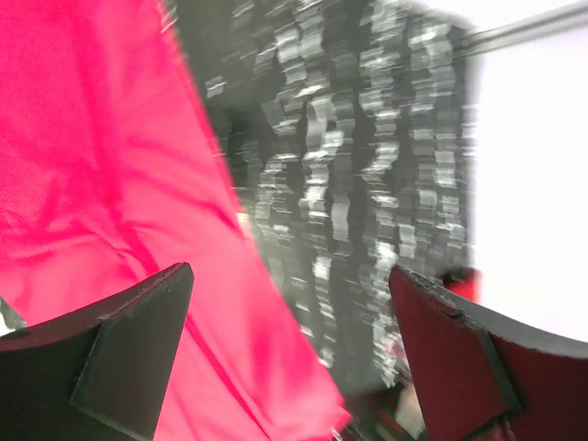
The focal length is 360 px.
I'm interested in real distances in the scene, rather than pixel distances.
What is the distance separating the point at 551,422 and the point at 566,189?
69.0cm

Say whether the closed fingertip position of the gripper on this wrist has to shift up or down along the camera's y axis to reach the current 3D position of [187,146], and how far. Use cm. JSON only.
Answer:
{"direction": "up", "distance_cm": 9.3}

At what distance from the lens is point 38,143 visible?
0.870 ft

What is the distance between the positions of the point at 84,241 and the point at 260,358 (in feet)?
0.766

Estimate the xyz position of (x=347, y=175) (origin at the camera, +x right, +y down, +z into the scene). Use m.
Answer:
(0.069, -0.065, 0.476)

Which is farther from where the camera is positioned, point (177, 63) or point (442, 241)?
point (442, 241)

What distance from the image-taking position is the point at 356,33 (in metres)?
0.462

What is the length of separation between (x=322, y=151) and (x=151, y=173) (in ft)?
0.696

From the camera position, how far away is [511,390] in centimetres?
6.6

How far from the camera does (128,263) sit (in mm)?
310

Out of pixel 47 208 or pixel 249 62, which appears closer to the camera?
pixel 47 208

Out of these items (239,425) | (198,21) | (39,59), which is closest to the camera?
(39,59)

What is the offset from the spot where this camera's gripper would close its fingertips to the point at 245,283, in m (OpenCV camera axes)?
(-0.052, 0.046, 0.243)

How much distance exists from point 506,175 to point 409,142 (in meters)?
0.253

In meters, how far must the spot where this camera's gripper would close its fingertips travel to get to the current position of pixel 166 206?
0.215

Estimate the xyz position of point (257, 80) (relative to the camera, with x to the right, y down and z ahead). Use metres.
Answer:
(-0.040, -0.153, 0.382)

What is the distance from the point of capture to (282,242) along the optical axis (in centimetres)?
42.2

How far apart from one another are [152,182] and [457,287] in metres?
0.553

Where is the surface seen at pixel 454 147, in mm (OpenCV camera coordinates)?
(280, -135, 629)

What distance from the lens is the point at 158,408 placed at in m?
0.112

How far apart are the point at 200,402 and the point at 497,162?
2.121ft

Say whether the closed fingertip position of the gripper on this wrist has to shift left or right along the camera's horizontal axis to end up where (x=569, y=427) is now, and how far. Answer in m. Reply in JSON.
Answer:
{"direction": "right", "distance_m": 0.045}

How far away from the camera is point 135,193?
31.0 cm

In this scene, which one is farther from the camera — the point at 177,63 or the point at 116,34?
the point at 177,63

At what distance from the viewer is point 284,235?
42.3cm

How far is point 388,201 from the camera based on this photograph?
1.746 feet

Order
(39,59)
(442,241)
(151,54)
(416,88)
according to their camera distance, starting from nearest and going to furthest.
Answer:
(39,59) < (151,54) < (416,88) < (442,241)
